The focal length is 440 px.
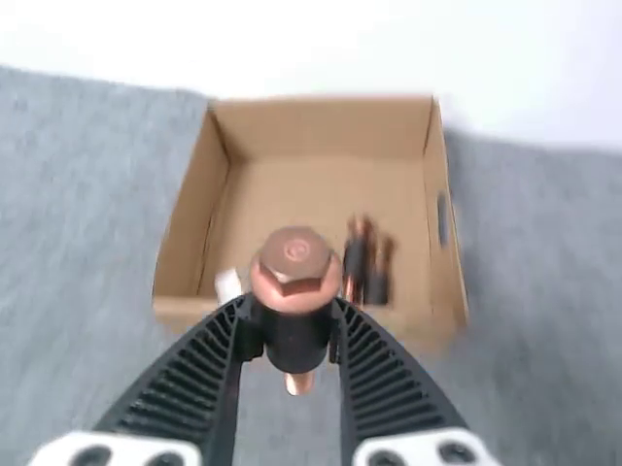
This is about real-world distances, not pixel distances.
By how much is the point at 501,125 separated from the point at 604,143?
9.0 cm

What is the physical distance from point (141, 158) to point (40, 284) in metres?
0.15

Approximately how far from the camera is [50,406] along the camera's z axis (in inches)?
12.22

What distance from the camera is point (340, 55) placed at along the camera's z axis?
15.49 inches

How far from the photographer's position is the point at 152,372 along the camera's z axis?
0.09 meters

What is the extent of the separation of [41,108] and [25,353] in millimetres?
305

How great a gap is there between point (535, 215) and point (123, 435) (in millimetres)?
371

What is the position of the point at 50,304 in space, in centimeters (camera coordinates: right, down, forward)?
(-21.9, 5.7, 35.6)

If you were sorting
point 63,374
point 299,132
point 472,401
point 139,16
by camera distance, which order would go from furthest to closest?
point 139,16 → point 299,132 → point 63,374 → point 472,401

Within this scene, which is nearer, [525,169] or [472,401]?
[472,401]

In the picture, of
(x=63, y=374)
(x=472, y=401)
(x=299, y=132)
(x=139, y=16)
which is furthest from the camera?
(x=139, y=16)

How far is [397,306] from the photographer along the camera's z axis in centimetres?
33.3

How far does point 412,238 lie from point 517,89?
0.16 meters

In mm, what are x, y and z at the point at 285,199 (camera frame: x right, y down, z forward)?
(-32, -31, 398)

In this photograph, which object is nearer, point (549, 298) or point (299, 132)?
point (549, 298)

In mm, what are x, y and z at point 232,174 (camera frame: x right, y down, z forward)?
(-83, -56, 416)

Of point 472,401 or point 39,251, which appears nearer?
point 472,401

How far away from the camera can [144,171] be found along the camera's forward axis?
0.43 meters

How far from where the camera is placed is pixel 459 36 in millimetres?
351

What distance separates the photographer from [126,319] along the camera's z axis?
34.4cm

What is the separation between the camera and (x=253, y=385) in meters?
0.31

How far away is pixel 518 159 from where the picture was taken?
1.349 ft
